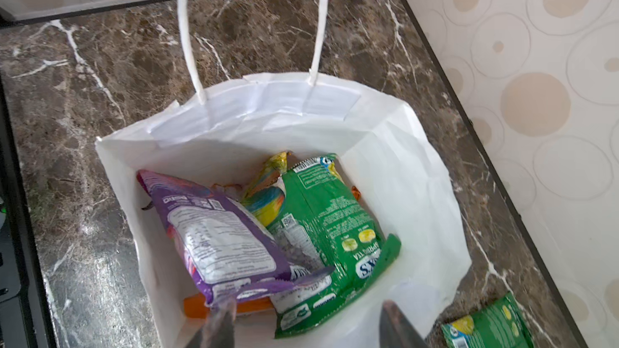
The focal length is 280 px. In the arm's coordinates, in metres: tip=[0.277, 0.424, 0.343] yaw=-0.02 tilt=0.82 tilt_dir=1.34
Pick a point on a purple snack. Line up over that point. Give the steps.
Purple snack: pixel (217, 232)
Going straight down, the gripper lands at: (269, 290)
Gap right in the picture: about -0.037 m
Gap up in the picture: about 0.035 m
Picture right, in the arm's axes = (cos(yaw), sin(yaw)) = (cos(-0.02), sin(-0.02)) = (1.000, -0.020)
Picture up, in the arm's axes = (-sin(yaw), cos(yaw)) = (0.020, 1.000)
Move = gap right * picture right + gap up * picture up = -0.037 * (1.000, -0.020) + 0.035 * (0.020, 1.000) = (-0.036, 0.036) m
New position = tip + move = (0.277, 0.424) + (-0.036, 0.036) = (0.241, 0.460) m
Length of the move = sqrt((-0.036)^2 + 0.036^2) = 0.051 m
Lined up already (within 0.02 m)? 0.051 >= 0.02, so no
